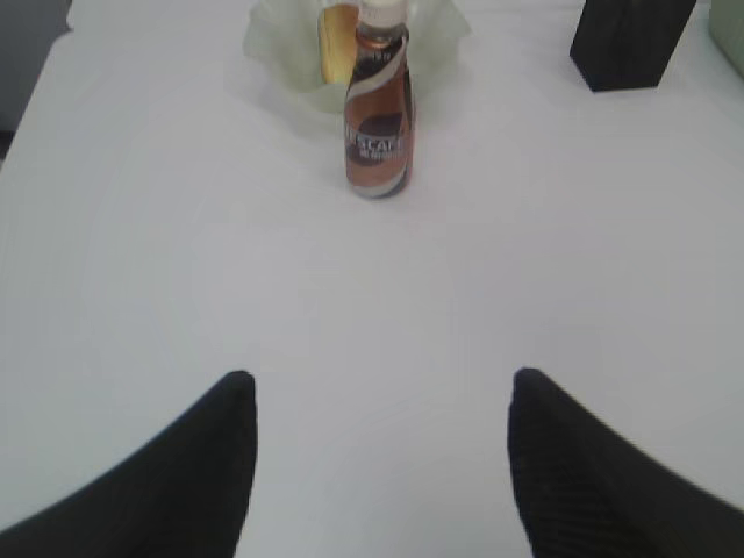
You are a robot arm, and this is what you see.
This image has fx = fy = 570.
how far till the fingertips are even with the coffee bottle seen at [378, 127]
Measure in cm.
33
